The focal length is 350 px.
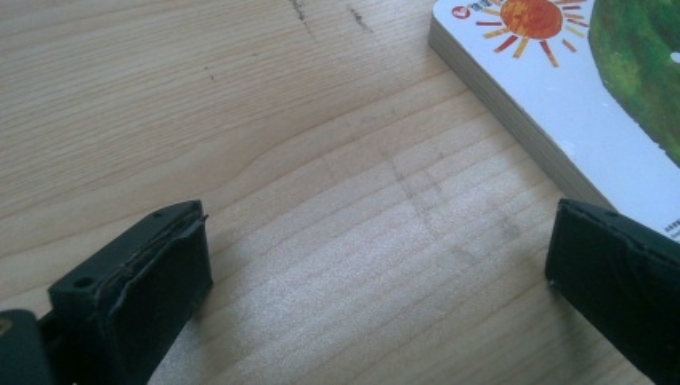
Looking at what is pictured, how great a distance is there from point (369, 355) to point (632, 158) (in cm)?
9.3

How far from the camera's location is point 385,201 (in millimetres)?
107

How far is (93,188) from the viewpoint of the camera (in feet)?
0.360

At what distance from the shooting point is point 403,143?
0.116 metres

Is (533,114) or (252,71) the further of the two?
(252,71)

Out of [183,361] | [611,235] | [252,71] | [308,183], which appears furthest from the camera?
[252,71]

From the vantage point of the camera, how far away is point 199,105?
0.124 meters

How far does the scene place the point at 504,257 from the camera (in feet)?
0.324

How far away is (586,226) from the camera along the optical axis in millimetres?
73

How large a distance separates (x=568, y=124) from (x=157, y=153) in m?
0.131

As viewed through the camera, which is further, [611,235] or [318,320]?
[318,320]

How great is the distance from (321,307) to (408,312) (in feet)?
0.076

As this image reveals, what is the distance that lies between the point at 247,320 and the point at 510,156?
0.311 feet

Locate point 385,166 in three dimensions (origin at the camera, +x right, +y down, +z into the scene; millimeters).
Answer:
(14, -9, 112)

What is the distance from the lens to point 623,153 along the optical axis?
0.100m

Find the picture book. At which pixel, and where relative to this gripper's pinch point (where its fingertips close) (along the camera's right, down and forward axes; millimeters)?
(563, 89), offset (62, -41, -3)

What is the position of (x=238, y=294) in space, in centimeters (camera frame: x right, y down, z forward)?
(-2.8, 2.8, 9.5)

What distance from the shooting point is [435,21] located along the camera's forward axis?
127 mm
